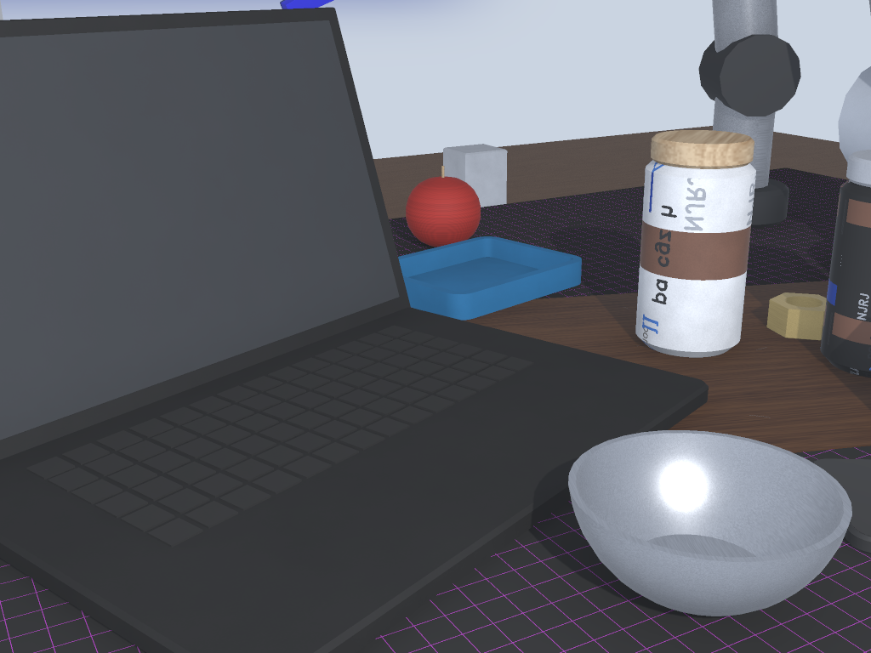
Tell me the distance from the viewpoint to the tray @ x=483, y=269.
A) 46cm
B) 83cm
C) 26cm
B
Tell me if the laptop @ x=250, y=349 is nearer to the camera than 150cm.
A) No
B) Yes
B
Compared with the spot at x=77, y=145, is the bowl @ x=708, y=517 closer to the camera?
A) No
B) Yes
B
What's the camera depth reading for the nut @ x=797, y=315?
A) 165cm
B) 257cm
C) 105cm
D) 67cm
D
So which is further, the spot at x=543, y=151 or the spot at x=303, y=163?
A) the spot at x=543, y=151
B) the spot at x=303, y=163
A
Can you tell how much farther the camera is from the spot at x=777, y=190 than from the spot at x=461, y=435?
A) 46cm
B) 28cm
A
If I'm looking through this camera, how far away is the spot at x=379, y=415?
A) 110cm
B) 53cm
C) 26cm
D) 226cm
B
